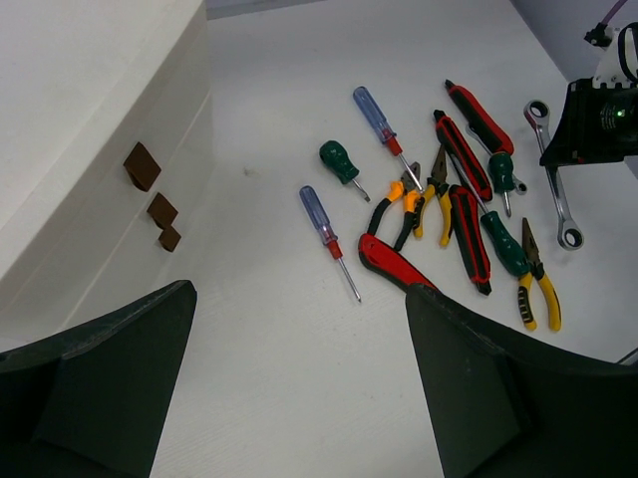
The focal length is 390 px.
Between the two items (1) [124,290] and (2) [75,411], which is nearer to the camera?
(2) [75,411]

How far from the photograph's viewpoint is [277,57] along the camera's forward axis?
22.65 inches

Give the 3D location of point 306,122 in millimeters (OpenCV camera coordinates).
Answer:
(-12, -173, 549)

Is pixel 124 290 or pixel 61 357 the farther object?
pixel 124 290

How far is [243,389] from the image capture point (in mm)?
422

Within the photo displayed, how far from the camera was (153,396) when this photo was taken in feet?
0.372

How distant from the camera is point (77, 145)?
217 mm

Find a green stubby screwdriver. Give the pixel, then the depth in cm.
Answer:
(339, 161), 51.0 cm

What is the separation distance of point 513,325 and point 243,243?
0.371 m

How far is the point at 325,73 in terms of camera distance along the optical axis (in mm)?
585

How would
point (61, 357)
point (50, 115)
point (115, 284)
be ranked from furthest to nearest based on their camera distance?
point (115, 284)
point (50, 115)
point (61, 357)

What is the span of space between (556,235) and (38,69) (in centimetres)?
63.8

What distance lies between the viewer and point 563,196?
56.3 centimetres

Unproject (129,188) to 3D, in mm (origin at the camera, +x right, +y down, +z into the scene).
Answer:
(-132, -40, 275)

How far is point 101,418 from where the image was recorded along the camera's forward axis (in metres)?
0.086

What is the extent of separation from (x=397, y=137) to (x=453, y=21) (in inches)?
11.43

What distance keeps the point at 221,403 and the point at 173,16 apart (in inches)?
14.08

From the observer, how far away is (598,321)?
0.545 meters

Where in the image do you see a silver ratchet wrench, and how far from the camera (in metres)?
(563,204), 0.562 metres
